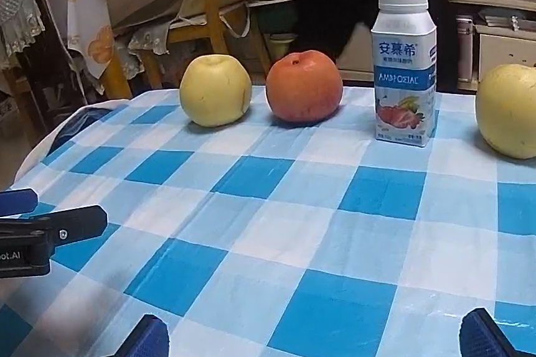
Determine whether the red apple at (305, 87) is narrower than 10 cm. Yep
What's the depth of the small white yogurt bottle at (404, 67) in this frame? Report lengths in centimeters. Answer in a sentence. From where the picture was taken, the small white yogurt bottle at (404, 67) is about 28 cm away.
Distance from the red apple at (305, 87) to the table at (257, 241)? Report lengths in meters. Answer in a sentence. The actual distance between the table at (257, 241) and the red apple at (305, 87) is close to 0.17 m.
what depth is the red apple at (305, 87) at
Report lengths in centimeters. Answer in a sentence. Along the camera's viewing axis, the red apple at (305, 87) is 35 cm out.
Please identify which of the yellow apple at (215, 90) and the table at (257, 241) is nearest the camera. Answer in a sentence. Of the yellow apple at (215, 90) and the table at (257, 241), the camera is closer to the table.
